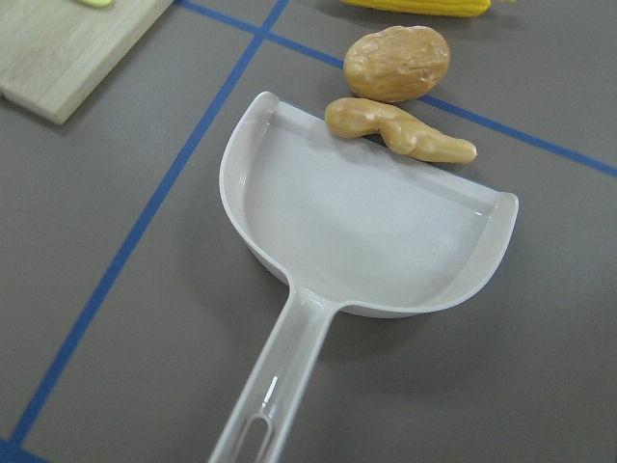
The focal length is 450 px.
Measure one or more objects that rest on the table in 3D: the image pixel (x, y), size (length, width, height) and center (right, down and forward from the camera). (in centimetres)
1. tan ginger root: [401, 132], [13.0, 3.8, 3.1], [7.9, -8.1, 38.7] cm
2. brown potato: [394, 64], [8.9, 5.3, 5.1], [7.6, -14.2, 40.1] cm

